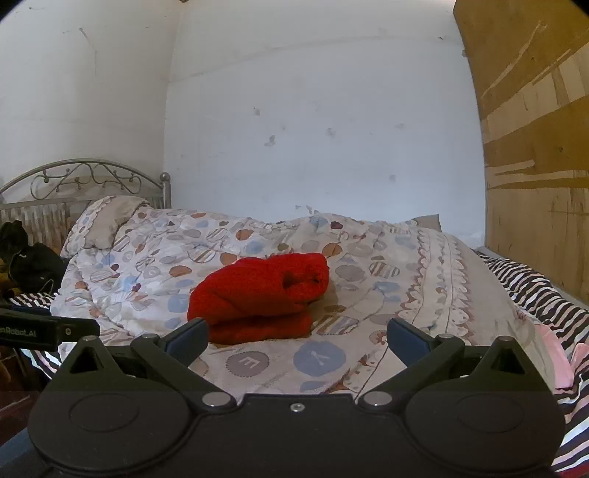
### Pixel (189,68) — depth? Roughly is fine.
about 1.8 m

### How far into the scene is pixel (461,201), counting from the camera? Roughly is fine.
about 1.4 m

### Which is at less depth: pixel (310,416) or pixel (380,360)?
pixel (310,416)

